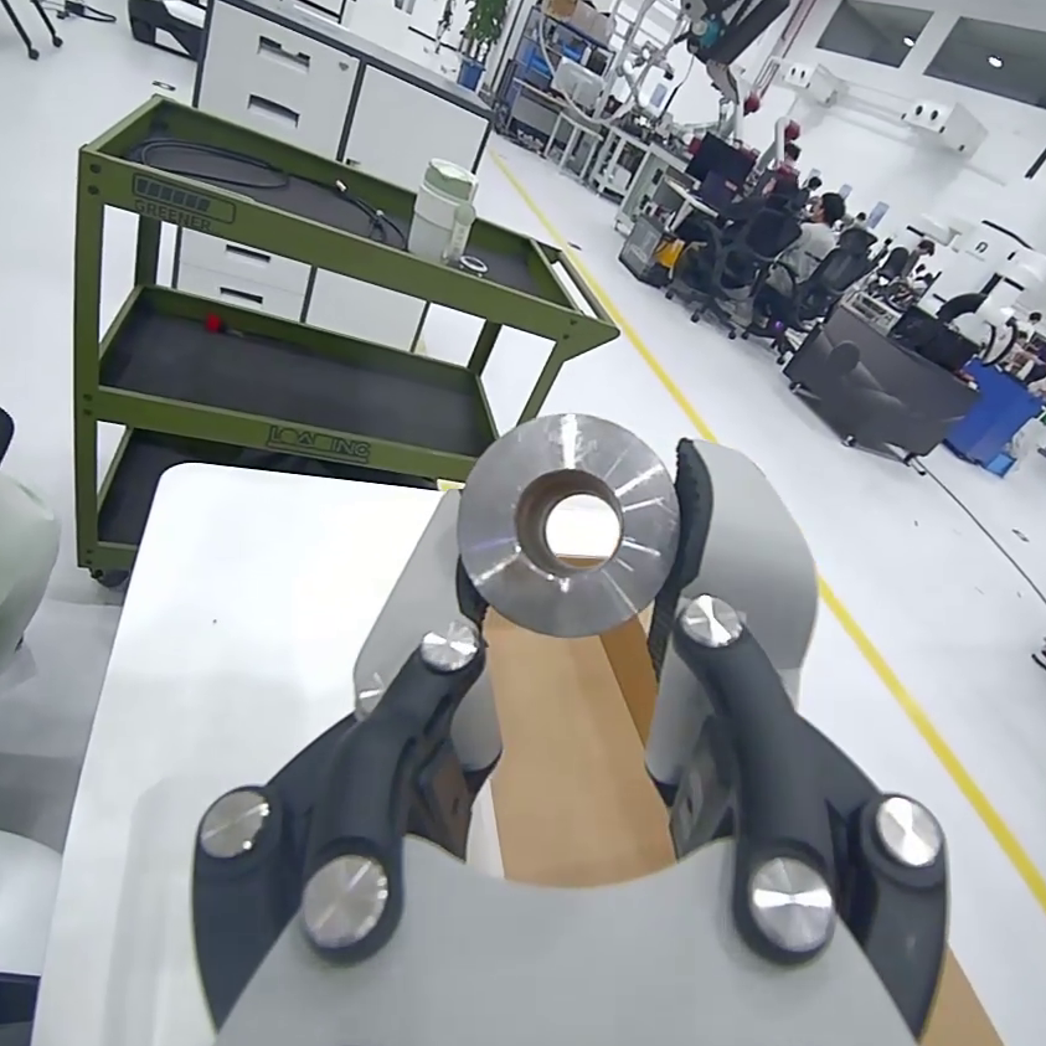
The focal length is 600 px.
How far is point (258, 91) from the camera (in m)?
1.457
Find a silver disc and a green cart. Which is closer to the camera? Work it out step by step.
Silver disc: at (634, 479), depth ≈ 10.8 cm
Green cart: at (199, 380), depth ≈ 95.4 cm
Comparison: 10.8 < 95.4
Closer to the camera: silver disc
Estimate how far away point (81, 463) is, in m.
0.832
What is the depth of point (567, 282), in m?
1.126
